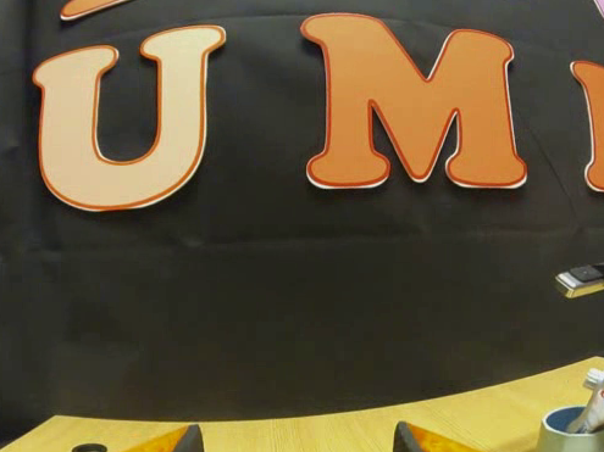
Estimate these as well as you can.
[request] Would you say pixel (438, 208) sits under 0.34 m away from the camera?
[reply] no
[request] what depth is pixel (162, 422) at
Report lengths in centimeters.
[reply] I'd estimate 51.5 cm.
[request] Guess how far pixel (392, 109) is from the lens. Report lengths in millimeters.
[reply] Approximately 541 mm.
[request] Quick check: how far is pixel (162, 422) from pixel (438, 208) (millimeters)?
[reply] I get 568 mm.
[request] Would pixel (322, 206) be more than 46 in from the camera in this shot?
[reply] no
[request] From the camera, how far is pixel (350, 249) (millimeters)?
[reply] Close to 532 mm.
